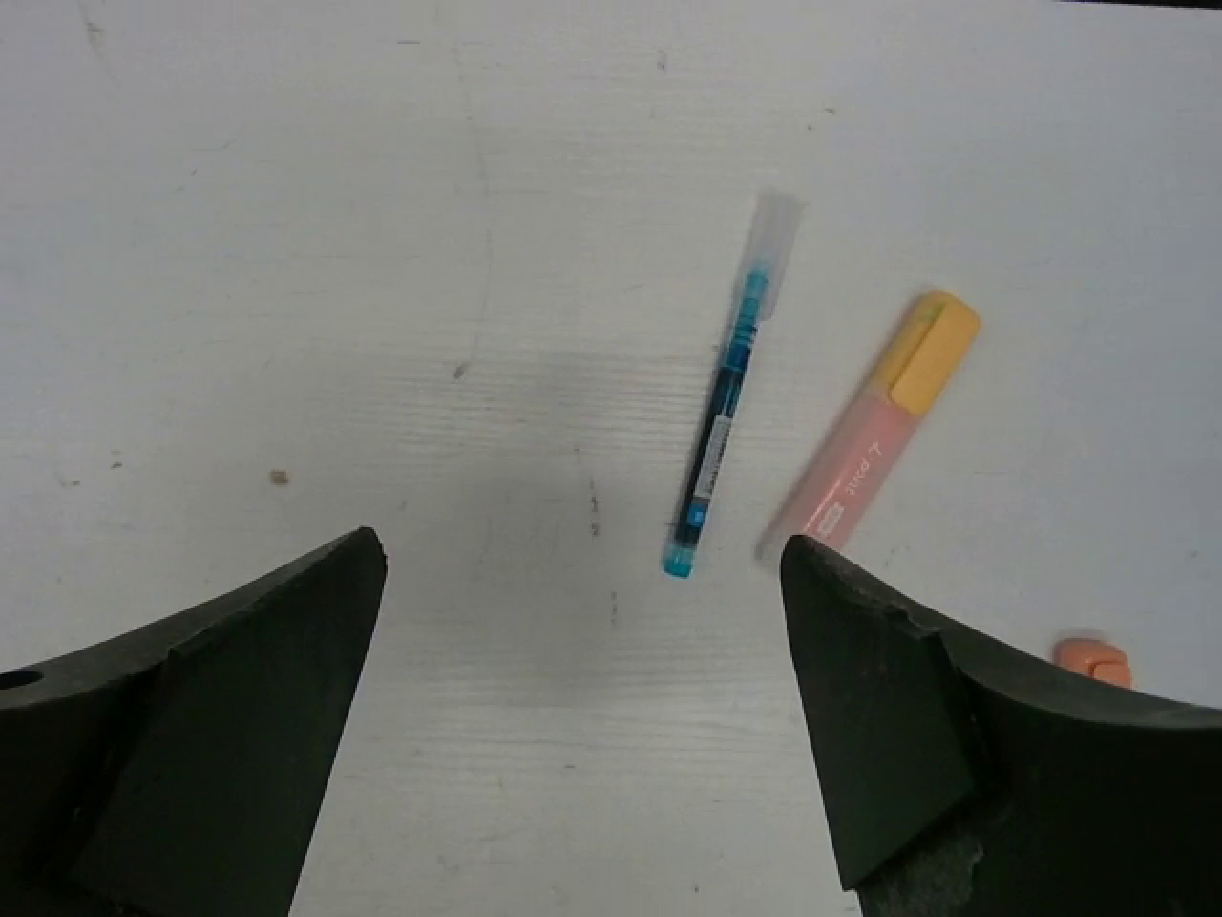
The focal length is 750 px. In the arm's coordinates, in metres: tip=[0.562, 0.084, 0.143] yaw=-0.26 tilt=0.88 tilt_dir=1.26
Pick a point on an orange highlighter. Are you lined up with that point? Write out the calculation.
Orange highlighter: pixel (825, 507)
Going straight down, the gripper lands at: (572, 512)
Error right in the image ≈ 0.091 m
Error up in the image ≈ 0.003 m
Image right, in the arm's axes = (cos(yaw), sin(yaw)) = (cos(-0.26), sin(-0.26)) = (0.966, -0.257)
Image up, in the arm's axes = (-sin(yaw), cos(yaw)) = (0.257, 0.966)
Move = error right × image right + error up × image up = 0.091 × (0.966, -0.257) + 0.003 × (0.257, 0.966) = (0.089, -0.020) m
Goal = tip + move = (0.562, 0.084) + (0.089, -0.020) = (0.651, 0.064) m
Distance to move = √(0.089² + (-0.020)²) = 0.091 m
Lined up (within 0.02 m)? 0.091 ≥ 0.02, so no
